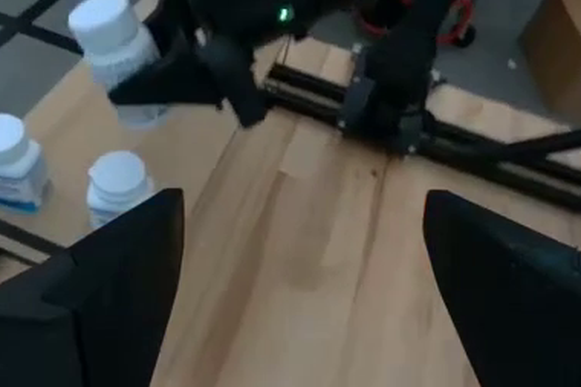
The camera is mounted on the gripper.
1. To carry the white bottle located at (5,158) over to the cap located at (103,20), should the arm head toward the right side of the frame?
Yes.
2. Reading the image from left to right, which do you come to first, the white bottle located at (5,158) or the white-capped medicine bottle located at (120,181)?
The white bottle.
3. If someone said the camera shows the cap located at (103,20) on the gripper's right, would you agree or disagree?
Disagree.
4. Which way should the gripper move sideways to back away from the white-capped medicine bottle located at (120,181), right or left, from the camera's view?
Right.
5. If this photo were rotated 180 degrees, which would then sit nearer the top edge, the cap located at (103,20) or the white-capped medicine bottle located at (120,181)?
The white-capped medicine bottle.
